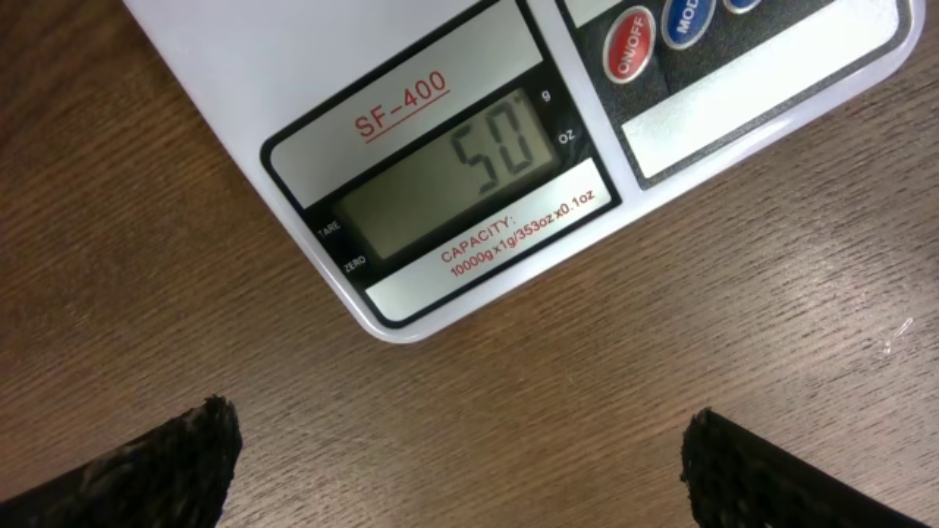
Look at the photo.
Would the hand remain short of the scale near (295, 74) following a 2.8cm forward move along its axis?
Yes.
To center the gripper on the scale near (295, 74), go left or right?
Left.
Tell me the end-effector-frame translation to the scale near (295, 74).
Left: 3.7cm, up: 6.4cm, forward: 4.0cm.
